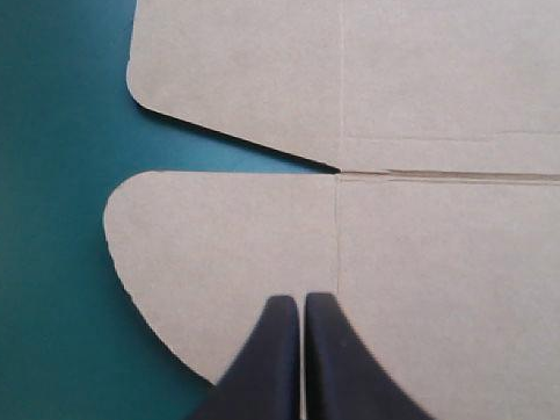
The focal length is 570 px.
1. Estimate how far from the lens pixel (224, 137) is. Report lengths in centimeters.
approximately 25.3cm
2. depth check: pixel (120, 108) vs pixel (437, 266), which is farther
pixel (120, 108)
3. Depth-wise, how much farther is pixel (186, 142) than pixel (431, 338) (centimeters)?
approximately 3.7cm
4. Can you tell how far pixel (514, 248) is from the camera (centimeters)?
approximately 22.7cm
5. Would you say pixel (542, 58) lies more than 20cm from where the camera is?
yep
